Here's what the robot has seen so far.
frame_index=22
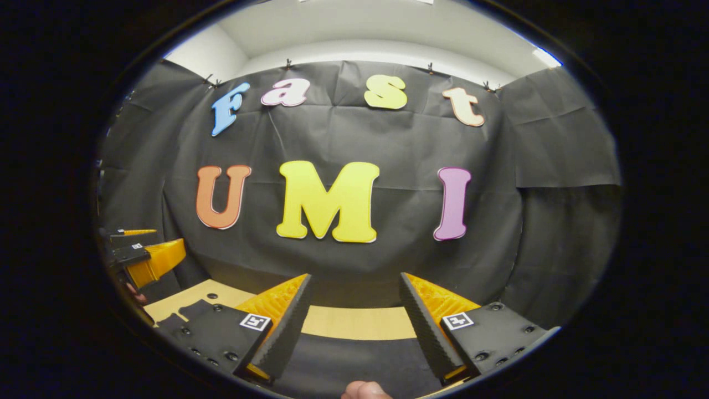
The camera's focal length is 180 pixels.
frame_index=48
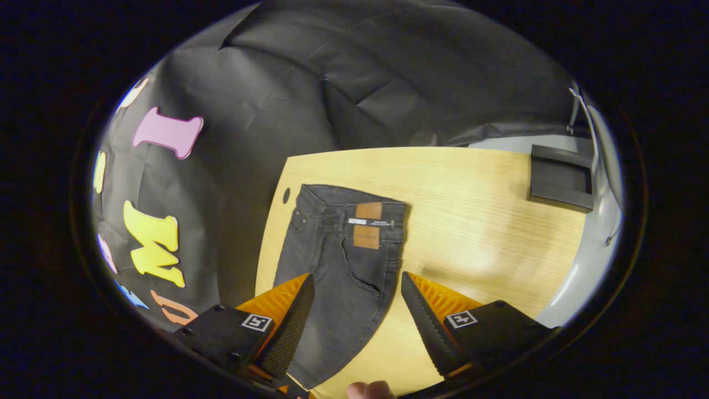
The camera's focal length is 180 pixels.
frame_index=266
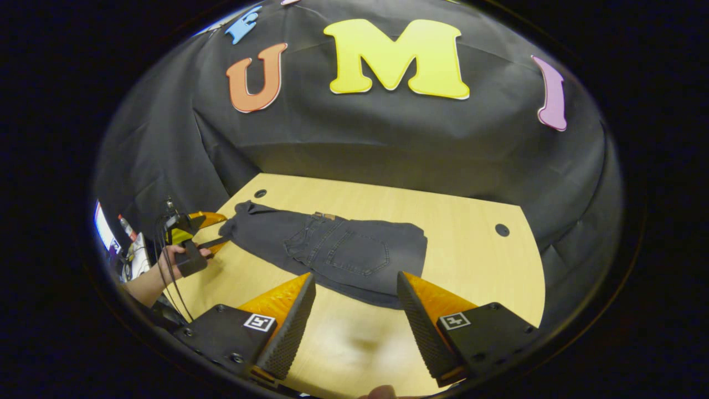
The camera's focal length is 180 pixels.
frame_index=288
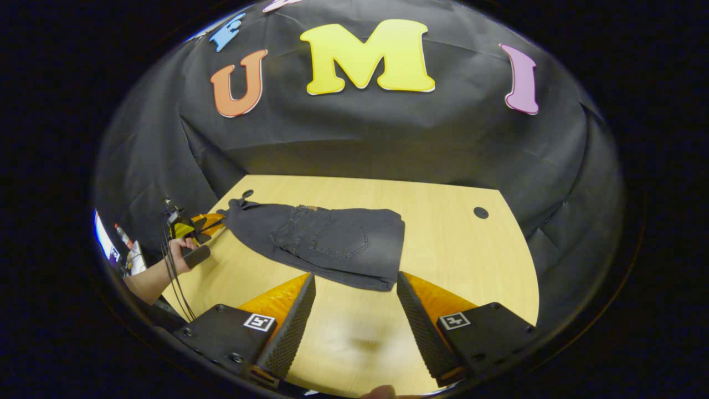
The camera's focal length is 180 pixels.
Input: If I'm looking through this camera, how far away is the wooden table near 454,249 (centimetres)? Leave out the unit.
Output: 39.0
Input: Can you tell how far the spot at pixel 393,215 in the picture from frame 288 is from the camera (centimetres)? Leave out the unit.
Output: 45.7
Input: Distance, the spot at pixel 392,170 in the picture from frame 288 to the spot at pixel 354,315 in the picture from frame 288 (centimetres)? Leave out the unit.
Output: 51.8
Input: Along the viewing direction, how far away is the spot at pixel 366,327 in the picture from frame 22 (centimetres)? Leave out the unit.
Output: 49.2
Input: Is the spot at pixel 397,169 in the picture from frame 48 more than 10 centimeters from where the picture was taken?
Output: Yep
